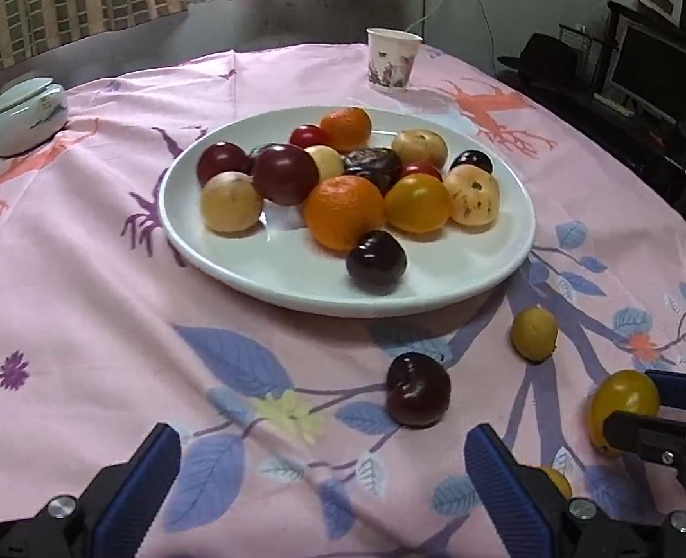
Depth of the point at <340, 40> from the viewer in mm? -> Around 1067 millimetres.
How far off is the point at <546, 15> from whoever took this picture in mm? -> Around 1090 millimetres.
The point at <494, 242> closer than the point at <80, 433>? -> No.
What's the z-distance of the point at <559, 436> from the camera in mm? -> Around 162 millimetres.
What's the z-distance of the point at <541, 546> from the camera in mm? -> Around 62 millimetres.
How far off is the point at <51, 119> from whoever took this picture in mm? -> Around 404 millimetres.
how far apart the point at <80, 433> and the point at <340, 40>
I need it in mm. -> Around 1235 millimetres.
In three-dimensional space, how far apart are the point at <546, 15> and the point at <51, 119> in mm? -> Around 1558 millimetres.
